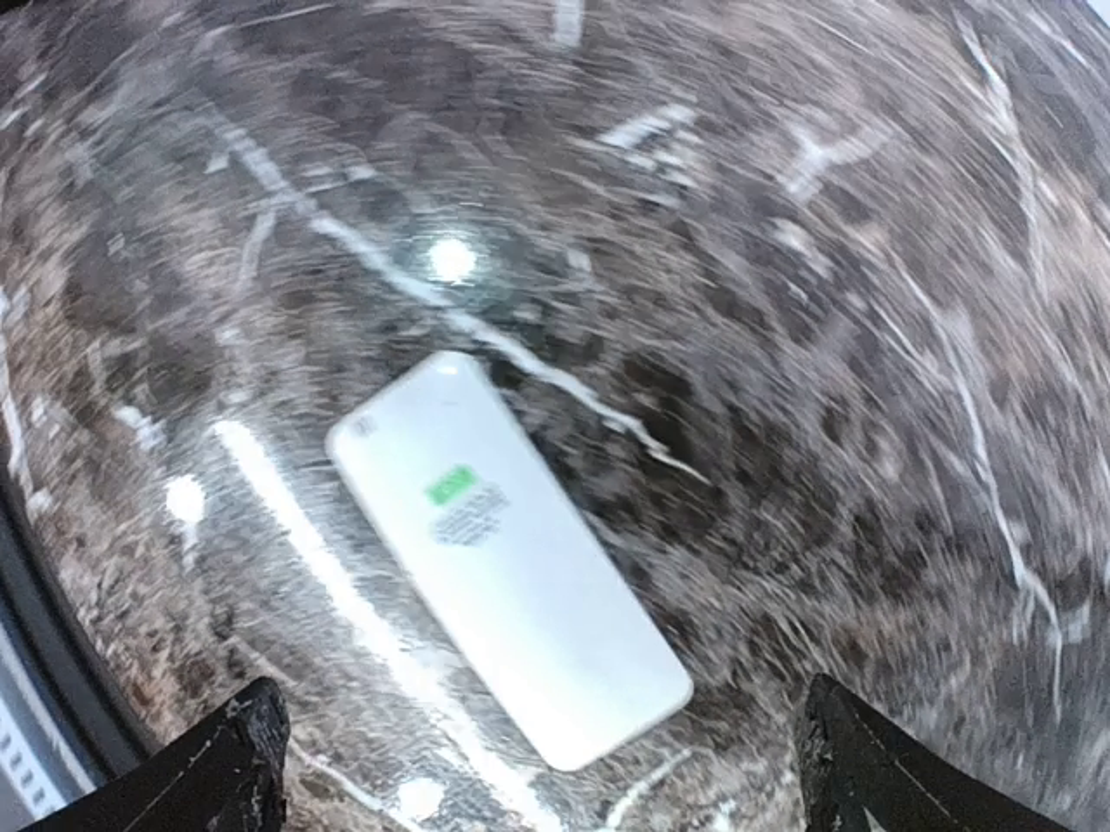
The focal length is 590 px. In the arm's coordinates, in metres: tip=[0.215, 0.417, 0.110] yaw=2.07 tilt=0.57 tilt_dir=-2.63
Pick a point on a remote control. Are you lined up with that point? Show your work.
Remote control: pixel (512, 555)
Spot straight below the gripper: (544, 619)
Offset right in the picture ≈ -0.010 m
Offset up in the picture ≈ 0.021 m
Picture right, in the arm's axes = (cos(yaw), sin(yaw)) = (cos(2.07), sin(2.07)) = (-0.479, 0.878)
Picture up, in the arm's axes = (-sin(yaw), cos(yaw)) = (-0.878, -0.479)
Move = offset right × picture right + offset up × picture up = -0.010 × (-0.479, 0.878) + 0.021 × (-0.878, -0.479) = (-0.014, -0.019) m
Goal = tip + move = (0.215, 0.417) + (-0.014, -0.019) = (0.201, 0.398) m
Distance to move = √((-0.014)² + (-0.019)²) = 0.024 m
Lined up (within 0.02 m)? 0.024 ≥ 0.02, so no
